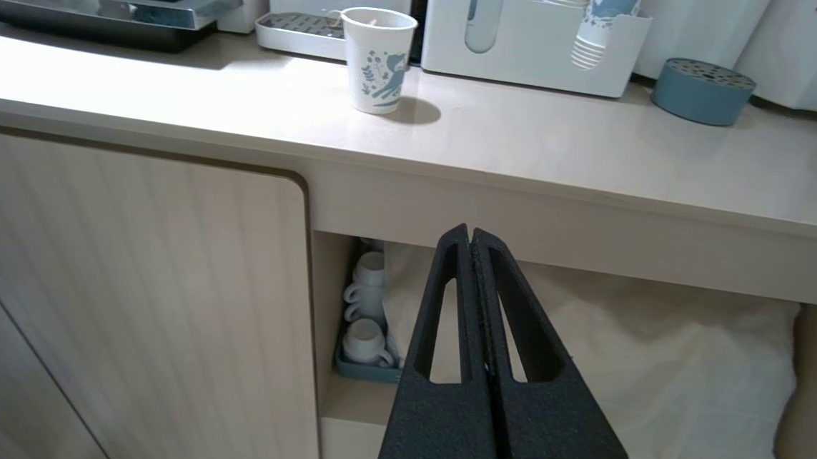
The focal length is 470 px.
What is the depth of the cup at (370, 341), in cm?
79.8
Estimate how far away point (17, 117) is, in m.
0.435
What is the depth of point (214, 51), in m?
0.579
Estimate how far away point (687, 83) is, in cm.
60.7
